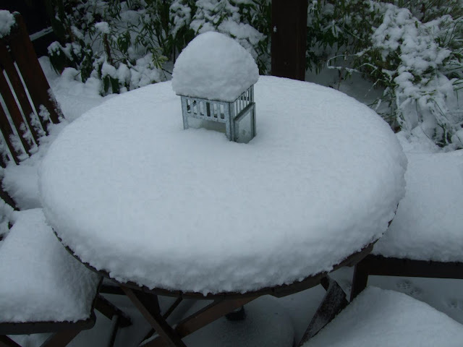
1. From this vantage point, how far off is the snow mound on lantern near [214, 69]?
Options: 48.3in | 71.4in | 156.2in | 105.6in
71.4in
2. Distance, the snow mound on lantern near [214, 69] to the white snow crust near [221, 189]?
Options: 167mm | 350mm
350mm
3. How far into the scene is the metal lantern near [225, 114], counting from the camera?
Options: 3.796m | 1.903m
1.903m
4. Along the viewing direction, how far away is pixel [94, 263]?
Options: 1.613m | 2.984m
1.613m
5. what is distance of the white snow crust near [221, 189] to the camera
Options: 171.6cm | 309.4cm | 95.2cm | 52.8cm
171.6cm
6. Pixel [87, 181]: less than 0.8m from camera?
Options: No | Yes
No
